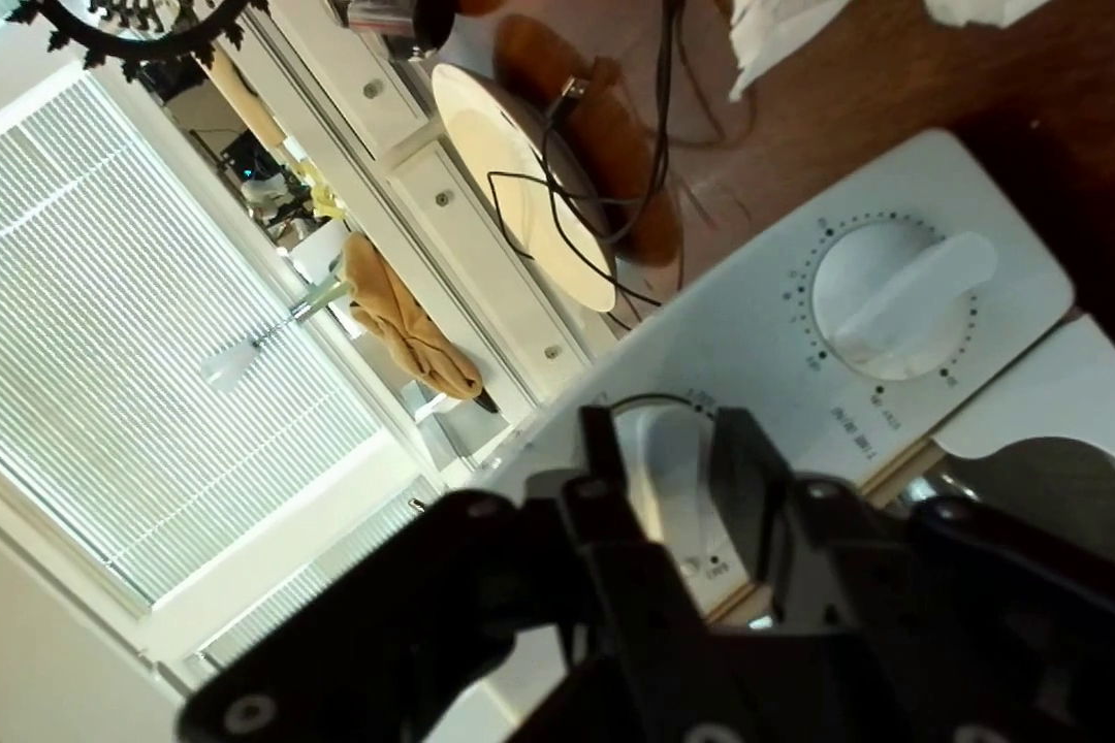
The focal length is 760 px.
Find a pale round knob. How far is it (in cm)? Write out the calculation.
Position in the image: (898, 277)
Edges: (859, 370), (925, 228)
Size in the image = √((925 - 859)² + (370 - 228)²) = 157 px
True size ≈ 3.9 cm
Distance from the camera = focal length · true size / size in the image = 760 · 3.9 / 157 = 18.9 cm
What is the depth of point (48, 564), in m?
1.922
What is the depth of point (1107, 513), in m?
0.244
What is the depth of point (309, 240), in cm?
195.7
